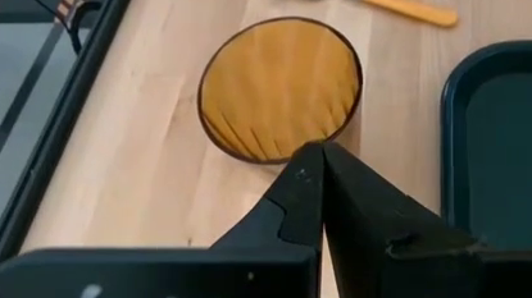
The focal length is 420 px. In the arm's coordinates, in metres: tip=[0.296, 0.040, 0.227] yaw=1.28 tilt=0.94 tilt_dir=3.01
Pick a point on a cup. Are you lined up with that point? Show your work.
Cup: pixel (281, 90)
Spot straight below the gripper: (369, 290)
Error right in the picture: about -0.034 m
Error up in the picture: about 0.094 m
Picture right, in the arm's axes = (cos(yaw), sin(yaw)) = (cos(1.28), sin(1.28)) = (0.287, 0.958)
Picture up, in the arm's axes = (-sin(yaw), cos(yaw)) = (-0.958, 0.287)
Move = error right * picture right + error up * picture up = -0.034 * (0.287, 0.958) + 0.094 * (-0.958, 0.287) = (-0.100, -0.006) m
New position = tip + move = (0.296, 0.040) + (-0.100, -0.006) = (0.196, 0.034) m
Length of the move = sqrt((-0.100)^2 + (-0.006)^2) = 0.100 m
Lined up (within 0.02 m)? 0.100 >= 0.02, so no
